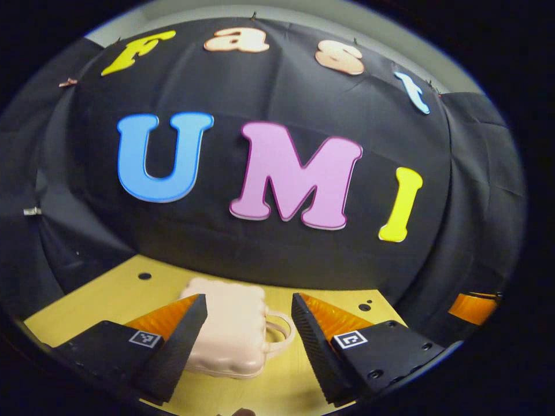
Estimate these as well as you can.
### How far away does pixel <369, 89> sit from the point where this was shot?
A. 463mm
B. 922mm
A

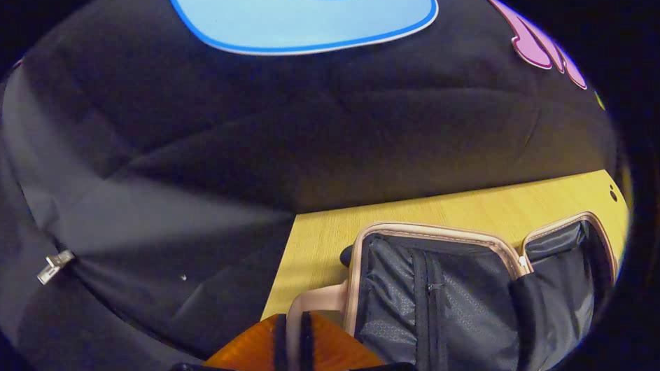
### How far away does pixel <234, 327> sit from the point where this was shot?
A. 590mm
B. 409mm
B

